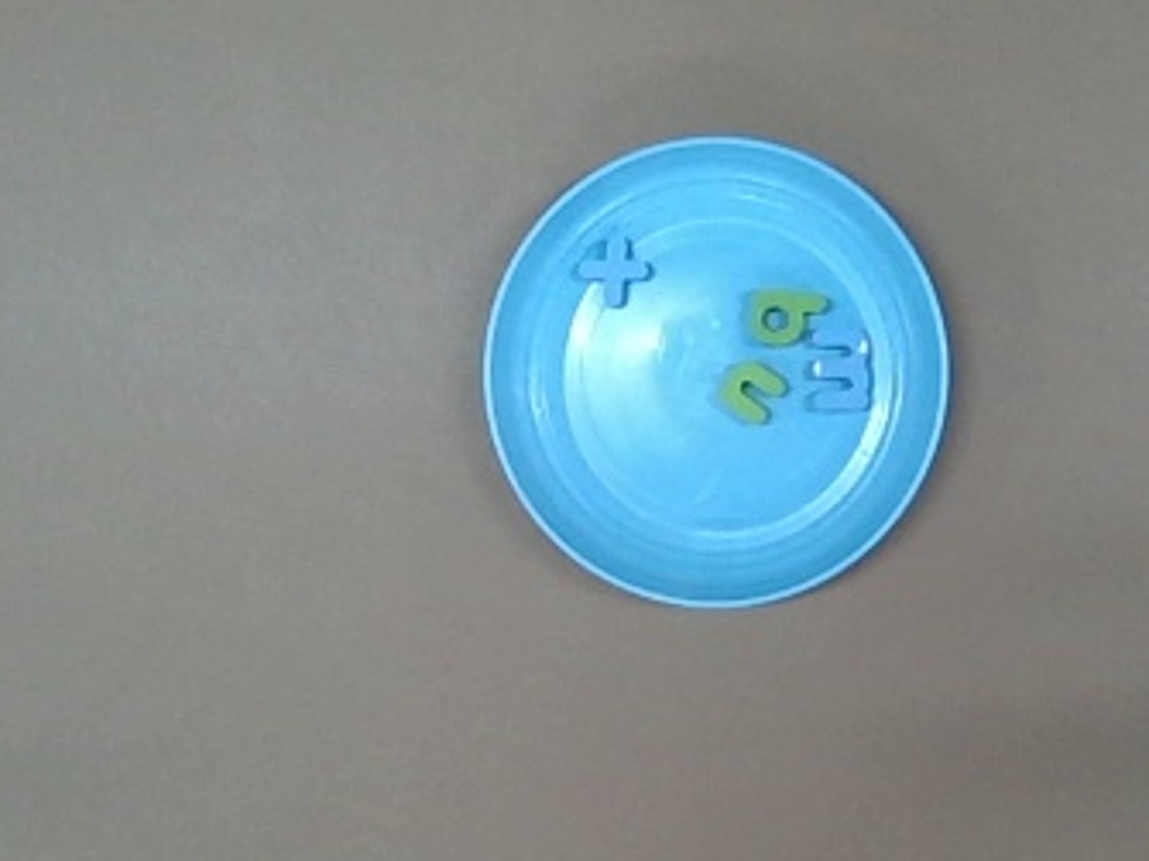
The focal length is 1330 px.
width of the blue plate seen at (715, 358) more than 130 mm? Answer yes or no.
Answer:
Yes.
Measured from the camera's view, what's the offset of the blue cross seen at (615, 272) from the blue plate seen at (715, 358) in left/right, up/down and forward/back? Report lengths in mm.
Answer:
Left: 43 mm / up: 36 mm / back: 6 mm.
